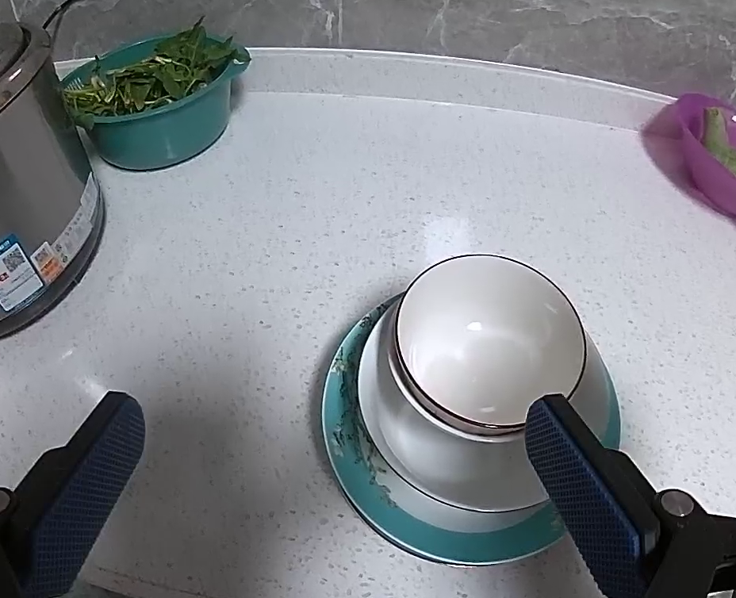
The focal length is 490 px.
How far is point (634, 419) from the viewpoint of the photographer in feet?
1.18

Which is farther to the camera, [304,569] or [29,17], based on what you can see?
[29,17]

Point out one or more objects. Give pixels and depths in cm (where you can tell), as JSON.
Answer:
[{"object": "white bowl", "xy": [486, 344]}, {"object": "white desk", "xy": [270, 197], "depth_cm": 47.6}, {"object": "teal plate", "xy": [459, 536], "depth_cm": 27.7}]

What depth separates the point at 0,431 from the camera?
31.0 cm

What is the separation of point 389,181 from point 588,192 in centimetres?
23.2

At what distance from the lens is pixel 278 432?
34.2 cm

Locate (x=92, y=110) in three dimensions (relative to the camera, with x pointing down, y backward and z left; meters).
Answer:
(-0.200, -0.432, 0.295)

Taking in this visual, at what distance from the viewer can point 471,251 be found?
44.8cm

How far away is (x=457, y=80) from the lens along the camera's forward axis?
540 mm

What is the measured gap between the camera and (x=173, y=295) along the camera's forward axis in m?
0.41

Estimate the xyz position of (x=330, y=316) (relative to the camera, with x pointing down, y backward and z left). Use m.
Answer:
(0.014, -0.403, 0.031)

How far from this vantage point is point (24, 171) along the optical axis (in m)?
0.30

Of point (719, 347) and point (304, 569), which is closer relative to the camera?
point (304, 569)

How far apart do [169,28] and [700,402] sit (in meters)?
0.73

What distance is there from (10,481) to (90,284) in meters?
0.20

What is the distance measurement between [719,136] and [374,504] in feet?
1.93

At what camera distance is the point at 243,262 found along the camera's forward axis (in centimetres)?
42.9

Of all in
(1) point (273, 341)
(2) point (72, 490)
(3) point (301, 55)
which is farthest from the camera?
(3) point (301, 55)
